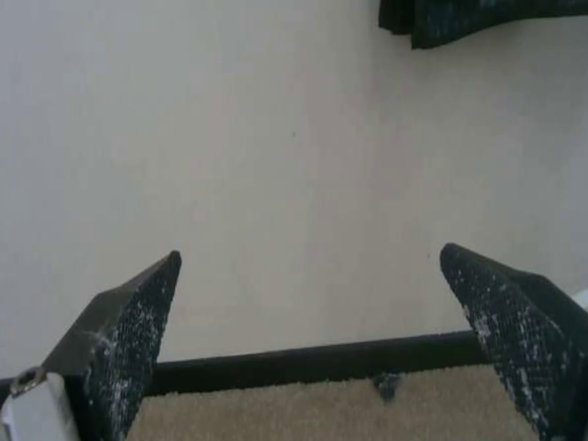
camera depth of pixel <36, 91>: 379 mm
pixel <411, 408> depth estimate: 509 mm
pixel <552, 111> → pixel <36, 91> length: 646 mm
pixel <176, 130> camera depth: 406 mm
